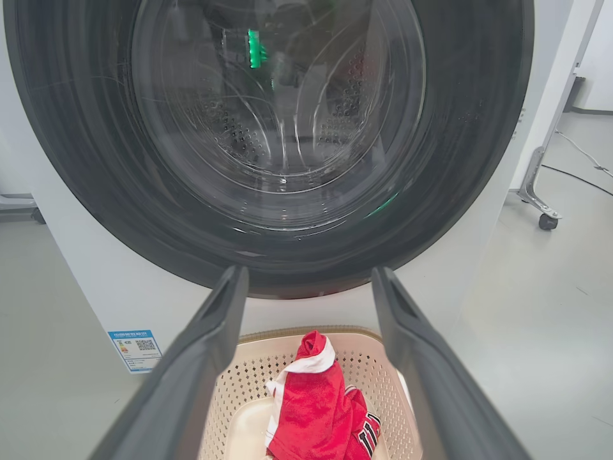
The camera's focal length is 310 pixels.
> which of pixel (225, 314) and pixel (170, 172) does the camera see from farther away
pixel (170, 172)
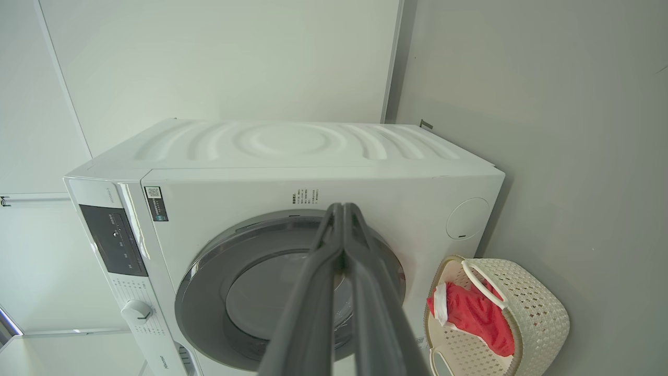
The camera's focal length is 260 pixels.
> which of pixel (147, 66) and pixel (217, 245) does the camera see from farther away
pixel (147, 66)
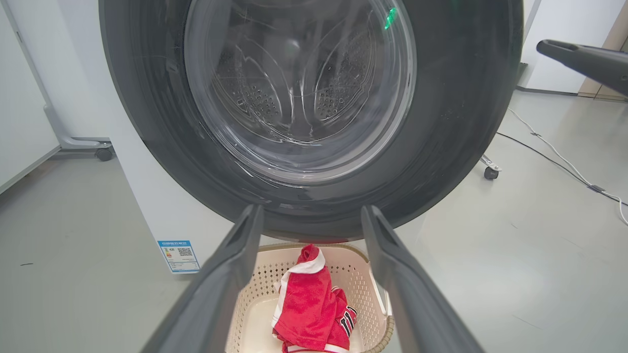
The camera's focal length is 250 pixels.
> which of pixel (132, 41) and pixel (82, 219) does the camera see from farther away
pixel (82, 219)
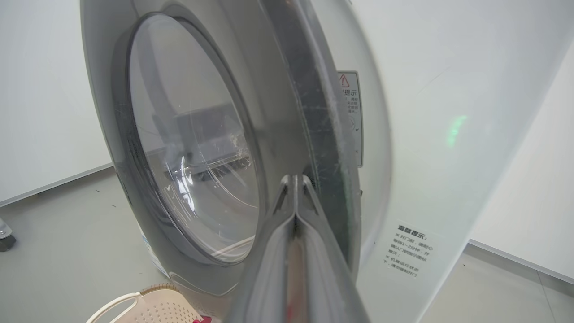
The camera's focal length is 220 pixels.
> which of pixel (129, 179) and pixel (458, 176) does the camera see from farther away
pixel (129, 179)
